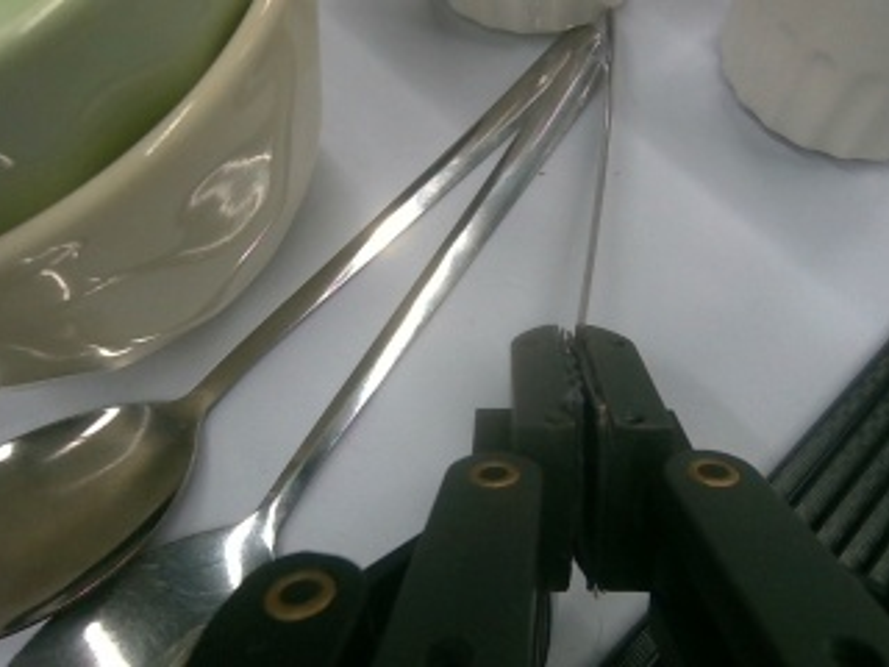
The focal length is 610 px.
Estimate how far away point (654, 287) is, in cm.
13.4
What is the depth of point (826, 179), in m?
0.144
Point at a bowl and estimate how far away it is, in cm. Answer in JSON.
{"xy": [62, 298], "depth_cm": 7.9}
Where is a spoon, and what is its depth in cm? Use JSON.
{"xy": [43, 515], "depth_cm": 10.7}
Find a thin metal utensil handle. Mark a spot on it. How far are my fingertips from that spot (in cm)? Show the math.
Where the fingertips would meet: pixel (558, 369), depth: about 11.2 cm
Thin metal utensil handle: pixel (548, 120), depth: about 15.0 cm
Ahead = object depth - fingertip depth = 15.0 - 11.2 = 3.8 cm
Right of the fingertips: about 0.1 cm
Down from the fingertips: about -6.0 cm
Total distance = sqrt(ahead^2 + right^2 + down^2) = sqrt(3.8^2 + 0.1^2 + (-6.0)^2) = 7.1 cm
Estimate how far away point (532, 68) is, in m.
0.156
